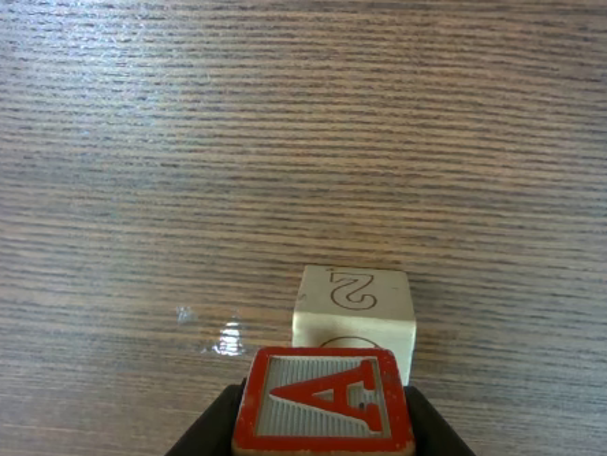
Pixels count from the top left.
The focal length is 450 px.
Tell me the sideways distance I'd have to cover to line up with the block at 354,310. Roughly 0.7 cm right.
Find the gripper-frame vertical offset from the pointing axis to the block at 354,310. That's 1.0 cm up, gripper frame.
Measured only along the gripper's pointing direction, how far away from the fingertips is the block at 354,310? 2.3 cm in the pointing direction.
